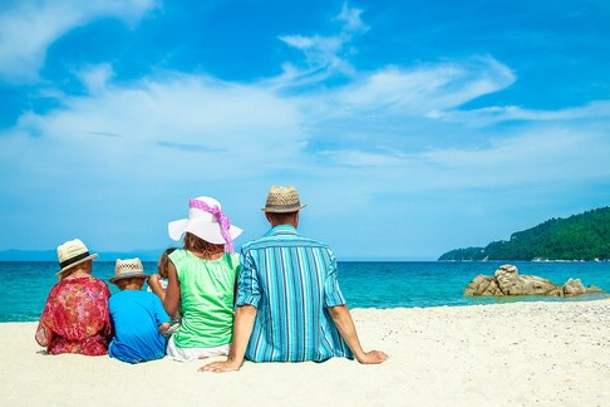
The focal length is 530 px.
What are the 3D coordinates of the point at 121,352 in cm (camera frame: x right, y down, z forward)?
(-200, 163, 580)

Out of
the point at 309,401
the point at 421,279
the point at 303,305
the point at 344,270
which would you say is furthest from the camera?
the point at 344,270

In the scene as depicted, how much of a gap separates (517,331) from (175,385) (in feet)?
19.1

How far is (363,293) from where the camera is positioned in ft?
99.7

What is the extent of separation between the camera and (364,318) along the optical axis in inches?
575

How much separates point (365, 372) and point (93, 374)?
272 cm

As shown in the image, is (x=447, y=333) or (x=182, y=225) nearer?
(x=182, y=225)

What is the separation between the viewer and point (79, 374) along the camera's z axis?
17.5 ft

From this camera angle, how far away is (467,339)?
25.1 feet

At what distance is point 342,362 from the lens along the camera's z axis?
5.40 metres

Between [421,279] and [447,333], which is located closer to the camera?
[447,333]

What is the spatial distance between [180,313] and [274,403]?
194 centimetres

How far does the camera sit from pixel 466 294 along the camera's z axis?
27794mm

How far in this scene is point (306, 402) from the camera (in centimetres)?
438

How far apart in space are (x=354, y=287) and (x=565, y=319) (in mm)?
26695

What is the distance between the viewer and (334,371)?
16.6 ft

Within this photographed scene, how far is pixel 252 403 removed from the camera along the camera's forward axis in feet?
14.4

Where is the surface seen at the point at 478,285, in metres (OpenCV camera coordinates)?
(9.45, 4.49, 27.88)

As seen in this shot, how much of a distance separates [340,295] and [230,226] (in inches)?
58.8

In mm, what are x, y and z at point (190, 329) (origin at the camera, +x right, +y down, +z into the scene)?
(-1252, 1386, 5780)

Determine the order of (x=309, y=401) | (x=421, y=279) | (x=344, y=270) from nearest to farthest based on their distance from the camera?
(x=309, y=401) < (x=421, y=279) < (x=344, y=270)

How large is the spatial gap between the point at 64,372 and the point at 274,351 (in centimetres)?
215
